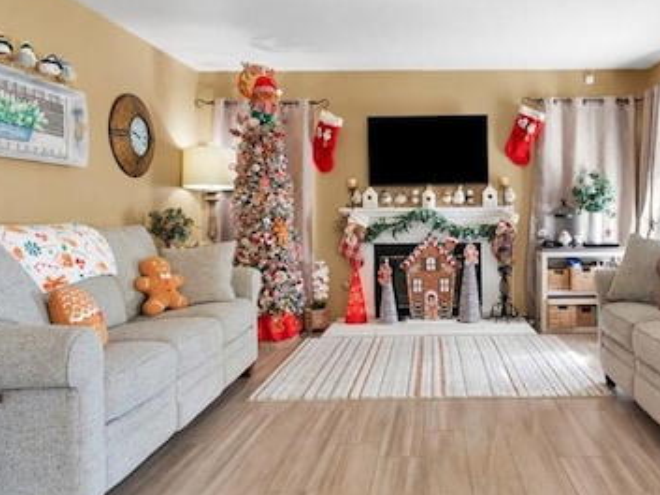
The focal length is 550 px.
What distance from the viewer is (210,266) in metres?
3.93

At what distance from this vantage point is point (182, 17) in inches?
163

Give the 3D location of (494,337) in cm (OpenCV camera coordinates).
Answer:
(148, 80, 472)

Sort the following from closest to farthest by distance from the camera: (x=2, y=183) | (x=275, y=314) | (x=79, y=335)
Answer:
1. (x=79, y=335)
2. (x=2, y=183)
3. (x=275, y=314)

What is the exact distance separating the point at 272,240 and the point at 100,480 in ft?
9.48

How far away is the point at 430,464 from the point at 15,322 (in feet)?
5.79

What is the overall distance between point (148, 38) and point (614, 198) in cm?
435

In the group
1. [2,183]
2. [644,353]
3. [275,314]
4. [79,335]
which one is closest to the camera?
[79,335]

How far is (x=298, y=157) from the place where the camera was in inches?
217

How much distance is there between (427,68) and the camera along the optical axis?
527 centimetres

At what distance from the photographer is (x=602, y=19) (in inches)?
144

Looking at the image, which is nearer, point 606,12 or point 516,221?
point 606,12

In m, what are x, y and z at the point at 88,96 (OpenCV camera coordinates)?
(-1.58, -1.04, 4.07)

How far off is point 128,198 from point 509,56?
11.2ft

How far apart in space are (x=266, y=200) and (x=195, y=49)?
1.42m

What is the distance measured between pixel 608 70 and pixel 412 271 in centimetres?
283

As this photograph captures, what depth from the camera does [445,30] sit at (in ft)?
13.4

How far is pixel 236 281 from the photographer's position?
13.4 ft

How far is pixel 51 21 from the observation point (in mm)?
3705

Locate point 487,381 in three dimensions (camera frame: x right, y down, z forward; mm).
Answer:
(1038, 881, 3491)

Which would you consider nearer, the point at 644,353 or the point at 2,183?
the point at 644,353

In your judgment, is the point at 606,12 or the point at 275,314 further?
the point at 275,314

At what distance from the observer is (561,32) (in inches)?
157
